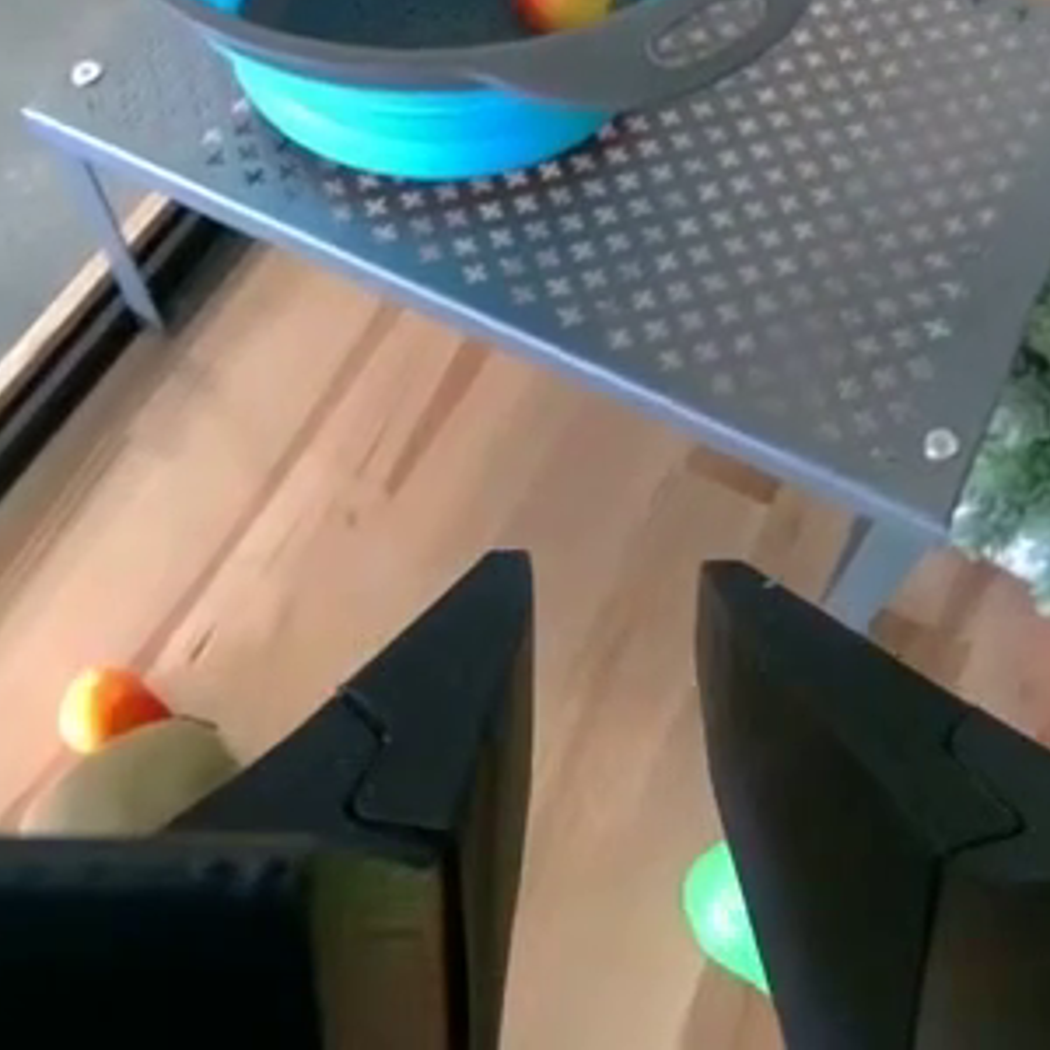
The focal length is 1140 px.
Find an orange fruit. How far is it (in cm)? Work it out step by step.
Pixel: (110, 701)
Edges: (62, 722), (145, 685)
Span in pixels = sqrt((145 - 62)**2 + (722 - 685)**2) = 91 px
Physical span ~ 3.0 cm
Distance = focal length * physical span / span in pixels = 1140 * 3.0 / 91 = 37.6 cm
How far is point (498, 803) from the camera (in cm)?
7.2
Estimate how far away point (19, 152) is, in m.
1.699
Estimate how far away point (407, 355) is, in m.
0.492
